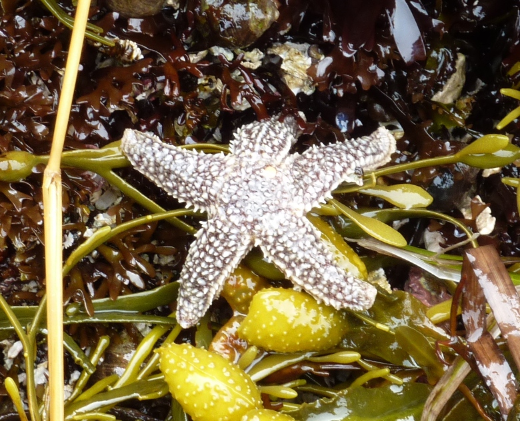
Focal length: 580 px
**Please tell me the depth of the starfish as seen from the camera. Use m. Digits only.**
0.159

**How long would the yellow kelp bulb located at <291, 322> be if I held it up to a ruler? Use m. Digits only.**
0.028

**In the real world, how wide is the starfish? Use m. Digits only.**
0.063

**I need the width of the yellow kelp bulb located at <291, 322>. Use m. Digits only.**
0.017

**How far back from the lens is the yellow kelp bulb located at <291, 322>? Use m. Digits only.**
0.157

